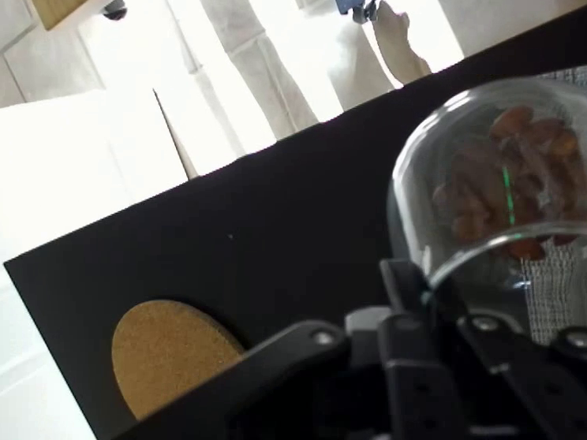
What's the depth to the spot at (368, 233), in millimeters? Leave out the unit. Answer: 404
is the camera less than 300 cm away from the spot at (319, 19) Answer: Yes
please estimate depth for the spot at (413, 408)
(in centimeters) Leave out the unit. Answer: 9
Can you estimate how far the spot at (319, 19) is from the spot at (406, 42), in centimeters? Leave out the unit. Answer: 19
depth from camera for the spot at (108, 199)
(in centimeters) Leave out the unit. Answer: 125
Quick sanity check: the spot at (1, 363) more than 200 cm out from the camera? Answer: No
